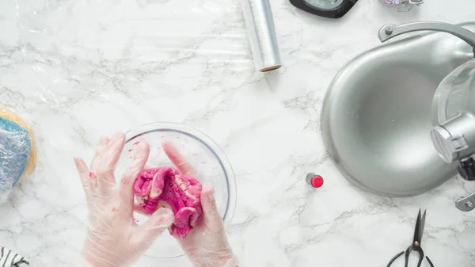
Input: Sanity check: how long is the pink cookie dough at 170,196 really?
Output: ~11.0 cm
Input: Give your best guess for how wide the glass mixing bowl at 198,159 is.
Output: ~21.5 cm
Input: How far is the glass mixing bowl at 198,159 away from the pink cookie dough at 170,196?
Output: ~10.7 cm
